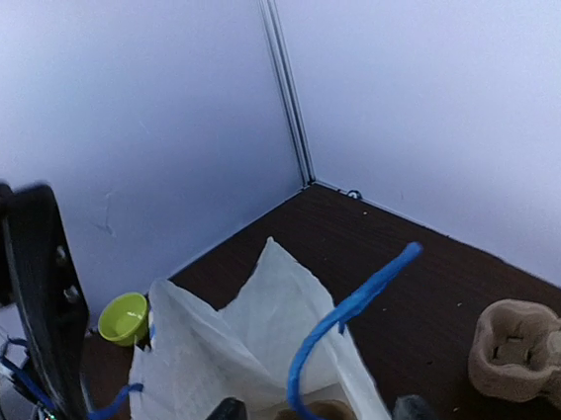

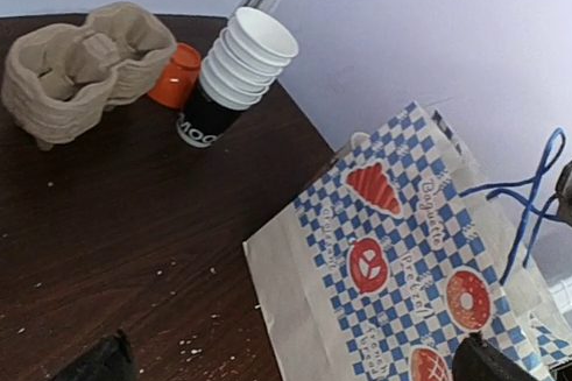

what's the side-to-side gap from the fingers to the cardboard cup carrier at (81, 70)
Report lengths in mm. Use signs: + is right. -234
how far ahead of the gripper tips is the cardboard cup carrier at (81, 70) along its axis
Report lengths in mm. 318
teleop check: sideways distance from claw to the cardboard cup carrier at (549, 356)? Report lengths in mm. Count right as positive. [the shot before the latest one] 257
